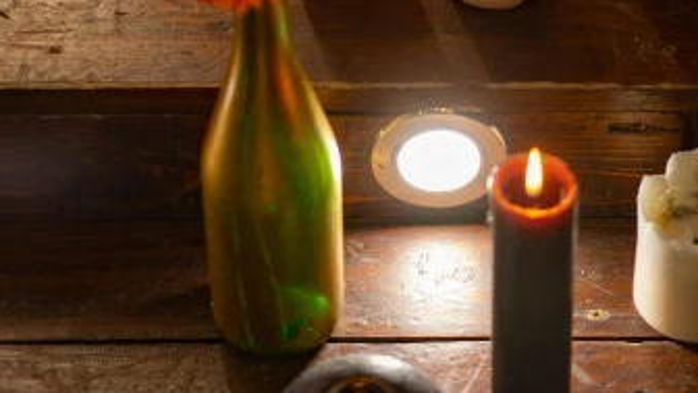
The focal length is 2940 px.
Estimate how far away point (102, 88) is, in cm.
189.6
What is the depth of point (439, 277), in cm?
191.4
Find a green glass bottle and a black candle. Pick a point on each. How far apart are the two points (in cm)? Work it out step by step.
Green glass bottle: pixel (273, 194), depth: about 175.6 cm
Black candle: pixel (532, 294), depth: about 172.2 cm
Gap across the image: about 16.2 cm
Depth gap = 175.6 - 172.2 = 3.4 cm
Straight-line distance = sqrt(gap across the image^2 + depth gap^2) = sqrt(16.2^2 + 3.4^2) = 16.6 cm
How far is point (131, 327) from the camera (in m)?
1.884
